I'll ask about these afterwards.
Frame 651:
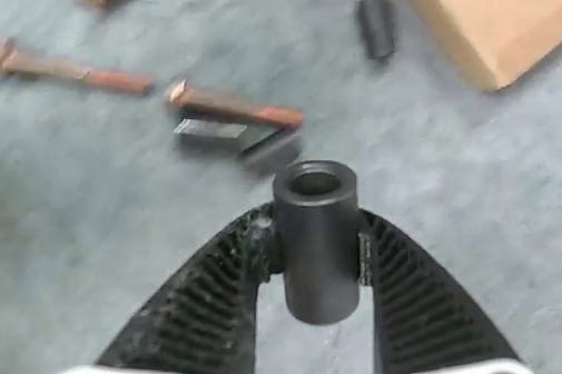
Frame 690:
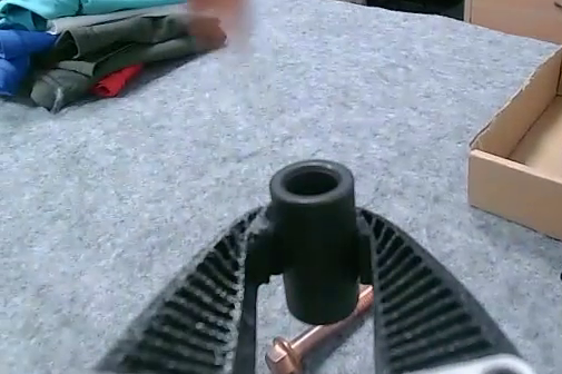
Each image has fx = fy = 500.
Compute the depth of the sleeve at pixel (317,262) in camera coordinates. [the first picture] I'd estimate 4.7 inches.
